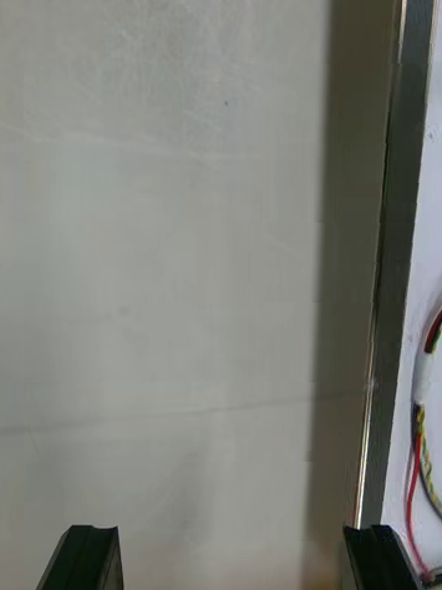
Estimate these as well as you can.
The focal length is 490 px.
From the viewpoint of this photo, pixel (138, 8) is 14 cm away.
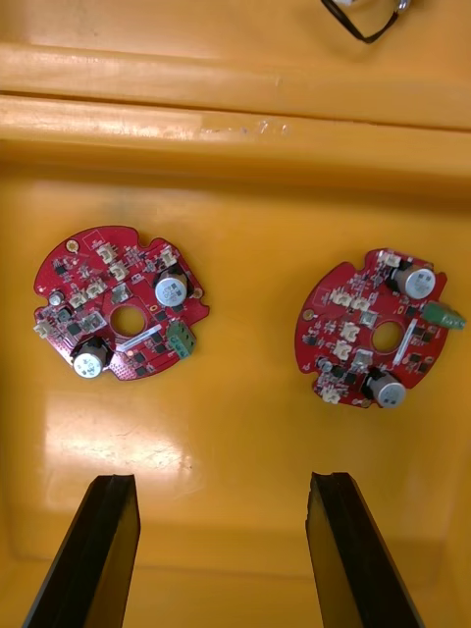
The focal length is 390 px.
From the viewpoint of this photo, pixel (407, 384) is 23 cm away.
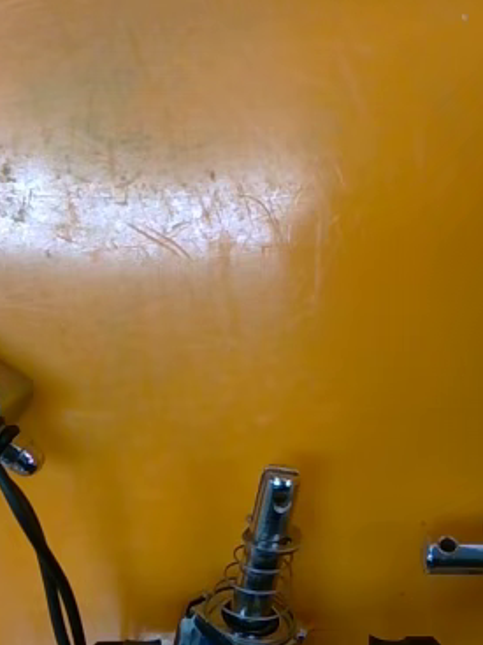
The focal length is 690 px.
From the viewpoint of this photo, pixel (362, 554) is 11 cm away.
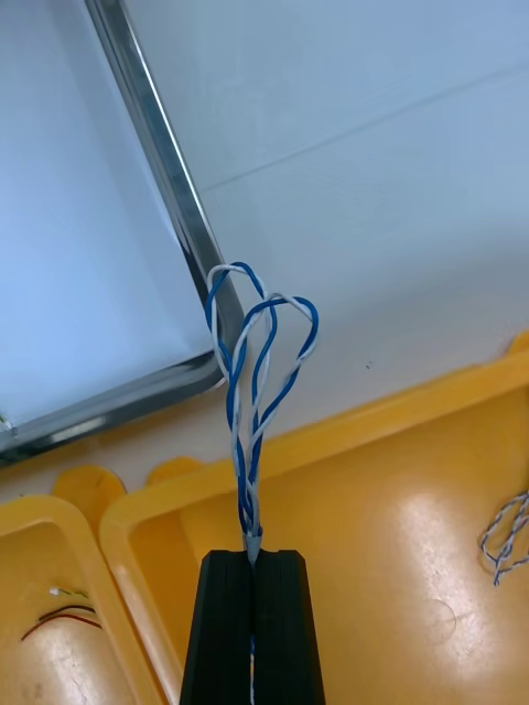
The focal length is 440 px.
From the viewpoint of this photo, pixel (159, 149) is 24 cm away.
